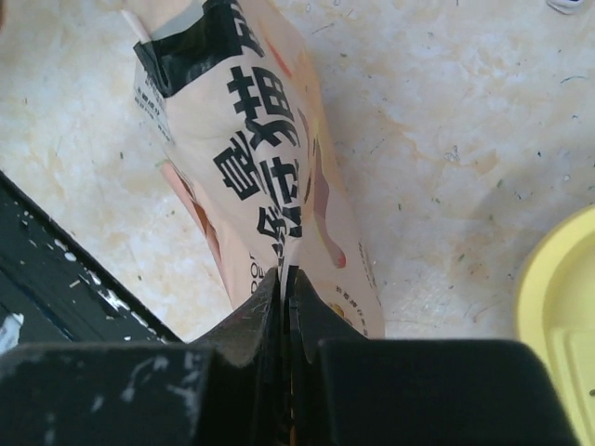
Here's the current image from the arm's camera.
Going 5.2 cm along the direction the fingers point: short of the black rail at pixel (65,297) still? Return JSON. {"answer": true}
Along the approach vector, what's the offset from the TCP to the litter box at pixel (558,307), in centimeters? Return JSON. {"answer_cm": 0.7}
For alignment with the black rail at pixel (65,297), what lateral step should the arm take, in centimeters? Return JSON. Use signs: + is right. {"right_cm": -21.6}
